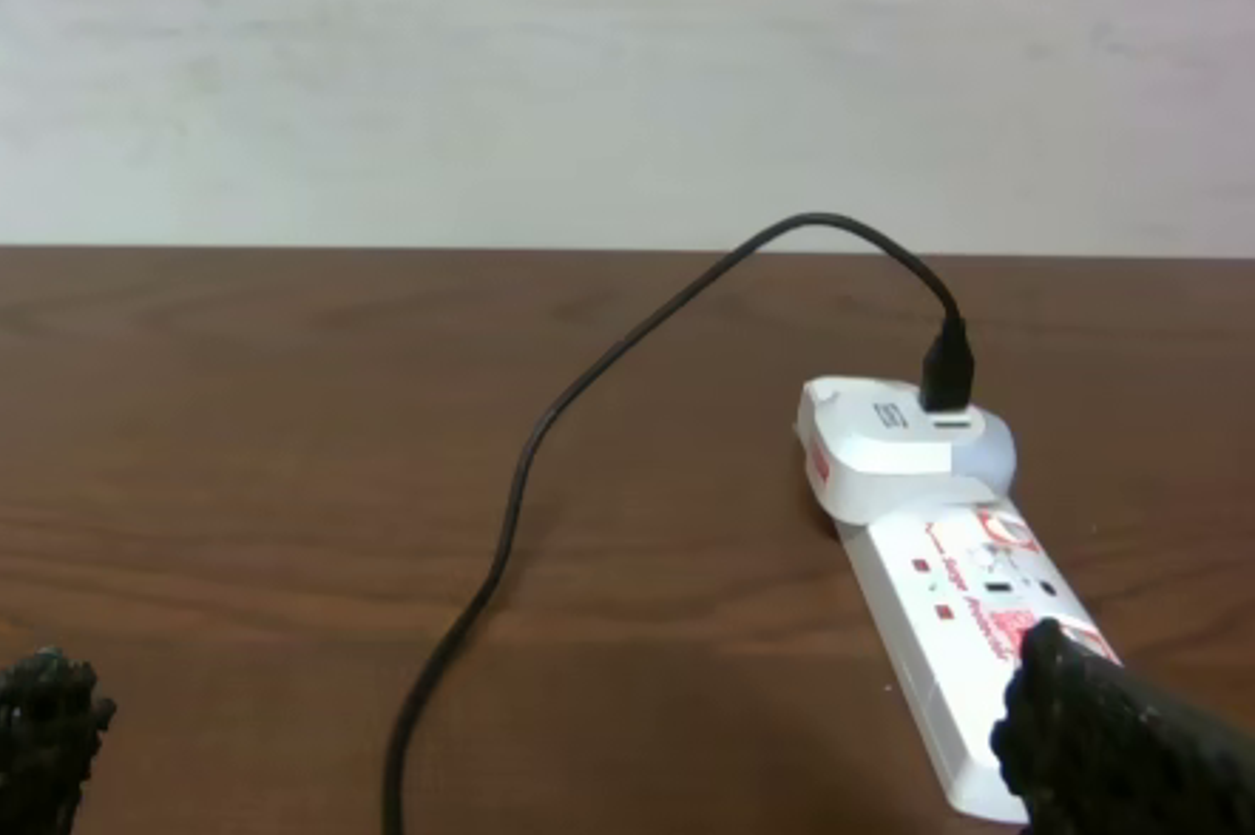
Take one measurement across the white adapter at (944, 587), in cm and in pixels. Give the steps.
Actual size ≈ 6.0 cm
Opposite edges: (875, 618), (1040, 547)
Size in the image = √((1040 − 875)² + (618 − 547)²) = 180 px
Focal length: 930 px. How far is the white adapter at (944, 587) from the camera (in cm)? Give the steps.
Depth = focal length × actual size / size in the image = 930 × 6.0 / 180 = 31.0 cm
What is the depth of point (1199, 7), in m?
0.533
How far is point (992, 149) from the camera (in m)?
0.581
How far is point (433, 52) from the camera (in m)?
0.560
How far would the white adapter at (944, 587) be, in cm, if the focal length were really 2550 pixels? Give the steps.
Depth = focal length × actual size / size in the image = 2550 × 6.0 / 180 = 85.0 cm
